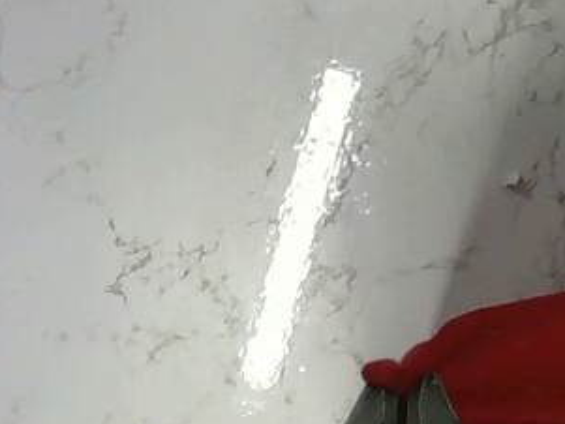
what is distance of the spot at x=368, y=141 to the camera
260 millimetres.
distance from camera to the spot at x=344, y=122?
260 millimetres.
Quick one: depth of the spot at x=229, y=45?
264 millimetres.
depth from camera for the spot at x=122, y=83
275 millimetres.
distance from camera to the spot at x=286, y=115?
264 millimetres.
